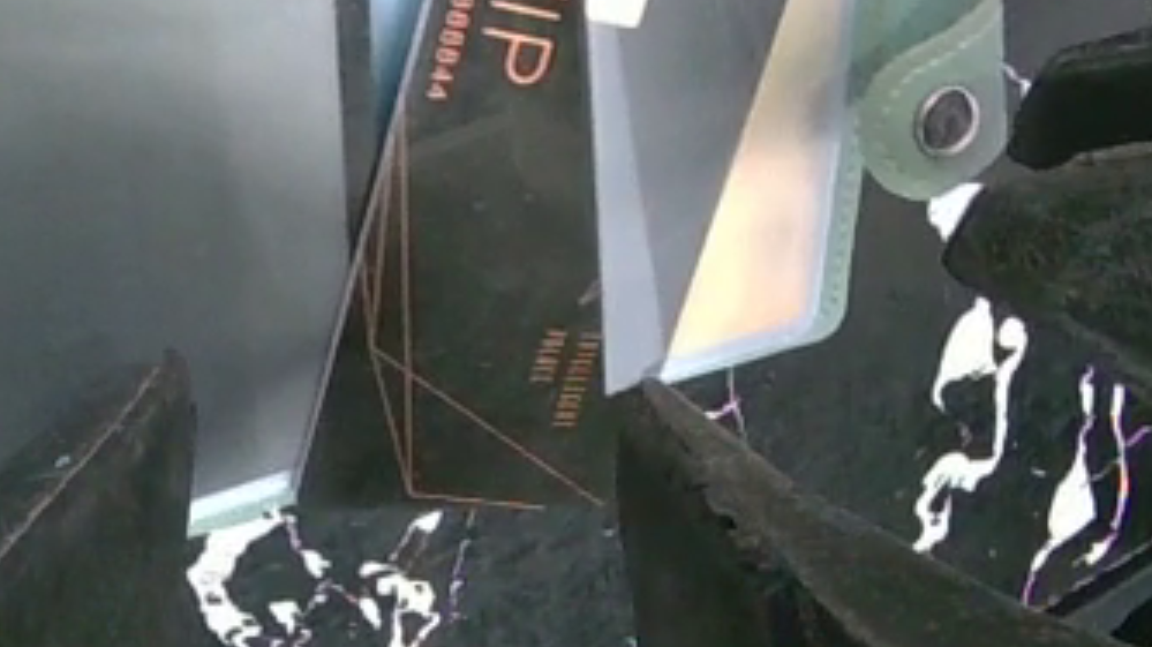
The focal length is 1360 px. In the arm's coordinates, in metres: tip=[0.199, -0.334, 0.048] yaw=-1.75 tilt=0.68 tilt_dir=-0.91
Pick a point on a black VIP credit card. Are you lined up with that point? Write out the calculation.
Black VIP credit card: pixel (465, 396)
Going straight down, the gripper lands at: (314, 324)
Offset right in the picture ≈ 0.021 m
Offset up in the picture ≈ -0.015 m
Picture right, in the arm's axes = (cos(yaw), sin(yaw)) = (cos(-1.75), sin(-1.75)) = (-0.178, -0.984)
Picture up, in the arm's axes = (-sin(yaw), cos(yaw)) = (0.984, -0.178)
Move = offset right × picture right + offset up × picture up = 0.021 × (-0.178, -0.984) + (-0.015) × (0.984, -0.178) = (-0.018, -0.018) m
Goal = tip + move = (0.199, -0.334) + (-0.018, -0.018) = (0.181, -0.352) m
Distance to move = √((-0.018)² + (-0.018)²) = 0.025 m
Lined up (within 0.02 m)? 0.025 ≥ 0.02, so no
